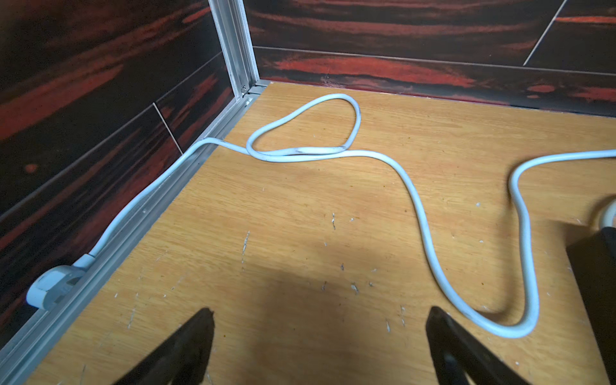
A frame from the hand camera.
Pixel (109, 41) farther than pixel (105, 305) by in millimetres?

56

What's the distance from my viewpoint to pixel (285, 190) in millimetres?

241

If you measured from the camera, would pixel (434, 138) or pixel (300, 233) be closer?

pixel (300, 233)

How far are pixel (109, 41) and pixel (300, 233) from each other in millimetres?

281

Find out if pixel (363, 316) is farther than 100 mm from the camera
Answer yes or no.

Yes.

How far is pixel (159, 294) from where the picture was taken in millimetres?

178

